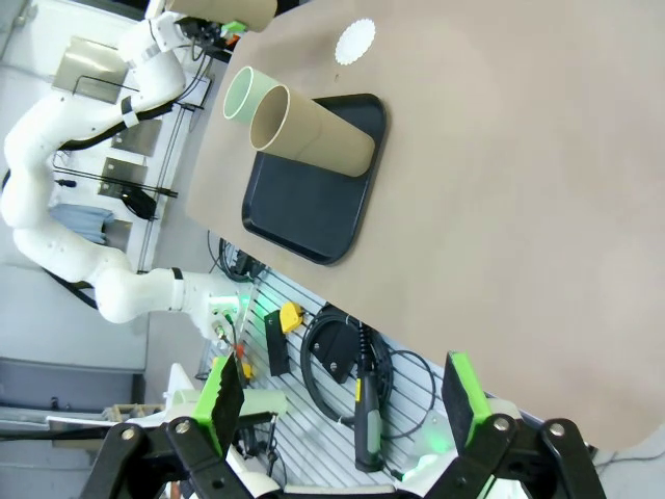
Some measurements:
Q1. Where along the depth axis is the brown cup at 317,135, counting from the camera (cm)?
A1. About 43.2 centimetres

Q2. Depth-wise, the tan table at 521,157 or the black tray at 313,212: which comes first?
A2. The tan table

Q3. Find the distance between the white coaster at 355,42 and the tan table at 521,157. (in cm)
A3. About 38.5 centimetres

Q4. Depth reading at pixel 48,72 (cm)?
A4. About 272.5 centimetres

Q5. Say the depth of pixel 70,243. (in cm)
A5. About 71.6 centimetres

